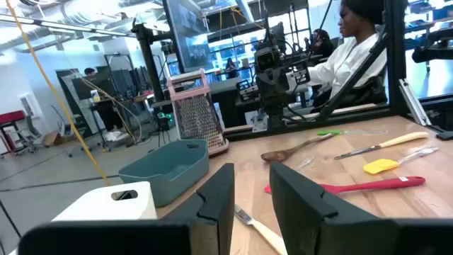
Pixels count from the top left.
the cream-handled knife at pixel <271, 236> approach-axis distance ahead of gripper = 16.2 cm.
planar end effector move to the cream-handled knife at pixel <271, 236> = Right 5.2 cm; down 20.4 cm.
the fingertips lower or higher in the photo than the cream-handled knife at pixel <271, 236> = Higher.
